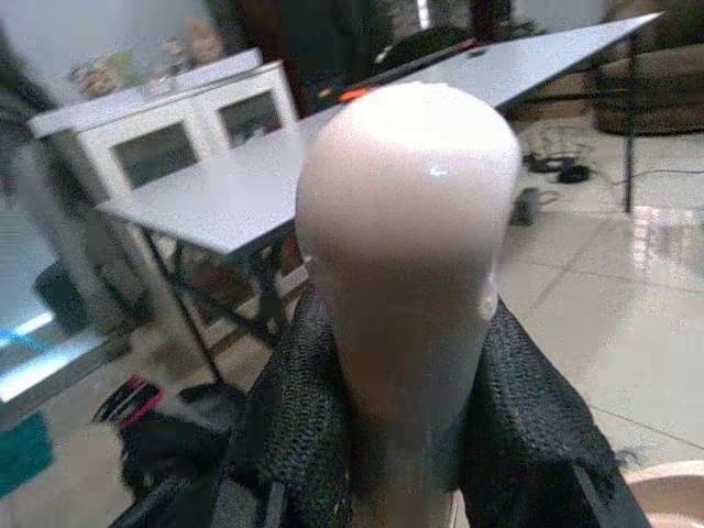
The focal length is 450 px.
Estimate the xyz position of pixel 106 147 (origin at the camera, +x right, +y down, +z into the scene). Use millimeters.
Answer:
(-668, -316, 1195)

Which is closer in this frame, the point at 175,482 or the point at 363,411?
the point at 363,411

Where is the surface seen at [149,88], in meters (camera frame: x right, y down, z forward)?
(-0.576, -0.495, 1.243)

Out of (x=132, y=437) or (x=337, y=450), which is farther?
(x=132, y=437)

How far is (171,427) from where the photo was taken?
0.88m

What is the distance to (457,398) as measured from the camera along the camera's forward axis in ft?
0.20

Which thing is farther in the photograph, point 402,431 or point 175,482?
point 175,482

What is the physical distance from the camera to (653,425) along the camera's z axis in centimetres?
88.5

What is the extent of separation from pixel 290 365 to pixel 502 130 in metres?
0.04

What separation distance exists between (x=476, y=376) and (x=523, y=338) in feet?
0.03

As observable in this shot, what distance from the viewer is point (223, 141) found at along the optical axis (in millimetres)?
1398

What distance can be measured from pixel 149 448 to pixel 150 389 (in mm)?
109

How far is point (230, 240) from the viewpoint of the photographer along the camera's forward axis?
1.937 ft

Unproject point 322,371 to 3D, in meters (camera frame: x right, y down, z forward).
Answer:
(-0.005, 0.015, 0.062)

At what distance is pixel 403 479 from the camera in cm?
6.9

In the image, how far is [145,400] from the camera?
884 millimetres

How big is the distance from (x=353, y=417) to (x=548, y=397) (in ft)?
0.09

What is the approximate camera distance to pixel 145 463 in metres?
0.86

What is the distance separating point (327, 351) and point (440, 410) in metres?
0.02

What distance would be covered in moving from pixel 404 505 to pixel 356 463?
0.037 ft

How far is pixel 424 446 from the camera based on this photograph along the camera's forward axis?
65 millimetres
